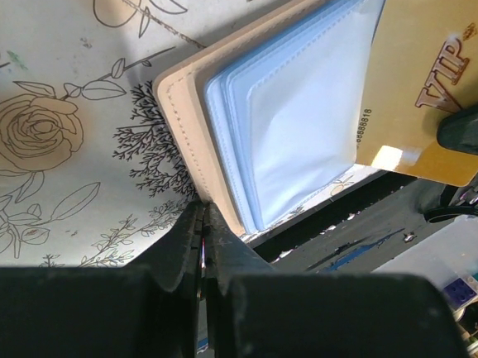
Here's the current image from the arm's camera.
Input: How far is the orange-yellow credit card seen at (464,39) from my fingertips? (in cm) A rough figure will do.
Output: 11 cm
Input: Say whether the tan cover seen at (182,81) is less than 10 cm from the pincer tips.
Output: yep
